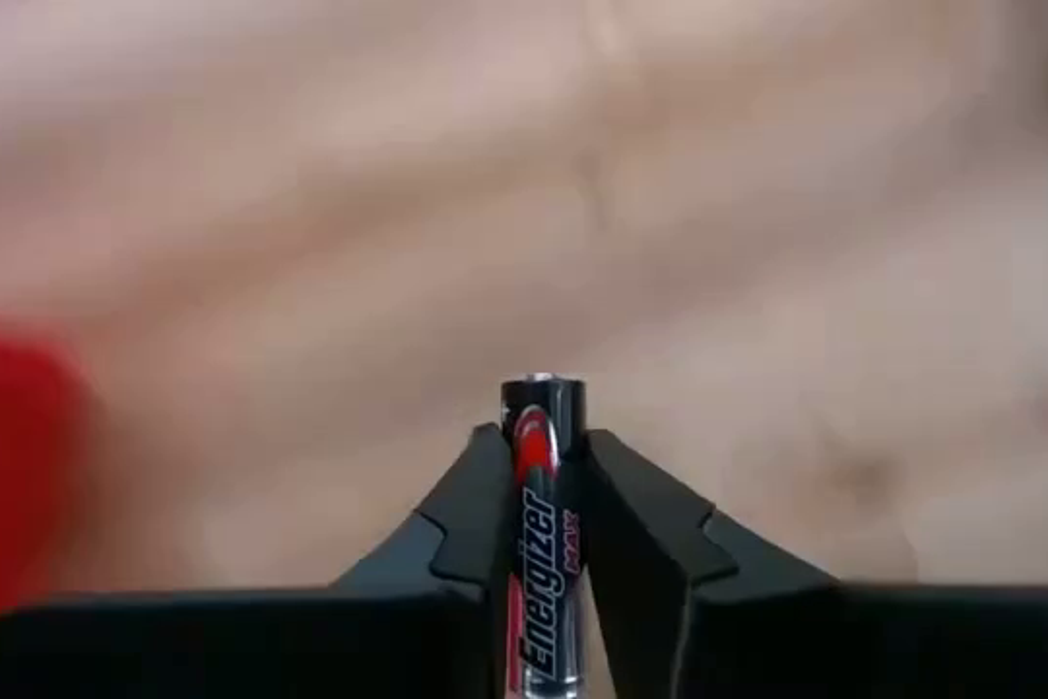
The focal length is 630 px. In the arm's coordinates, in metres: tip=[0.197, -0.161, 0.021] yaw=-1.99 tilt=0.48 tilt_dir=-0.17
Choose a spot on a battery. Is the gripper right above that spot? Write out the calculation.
Battery: pixel (542, 399)
Spot straight below the gripper: (557, 455)
Gap right in the picture ≈ -0.001 m
Gap up in the picture ≈ 0.009 m
Picture right, in the arm's axes = (cos(yaw), sin(yaw)) = (cos(-1.99), sin(-1.99)) = (-0.407, -0.913)
Picture up, in the arm's axes = (-sin(yaw), cos(yaw)) = (0.913, -0.407)
Move = gap right * picture right + gap up * picture up = -0.001 * (-0.407, -0.913) + 0.009 * (0.913, -0.407) = (0.009, -0.003) m
Target = tip + move = (0.197, -0.161) + (0.009, -0.003) = (0.206, -0.164) m
Length of the move = sqrt(0.009^2 + (-0.003)^2) = 0.009 m
Lined up (within 0.02 m)? 0.009 < 0.02, so yes
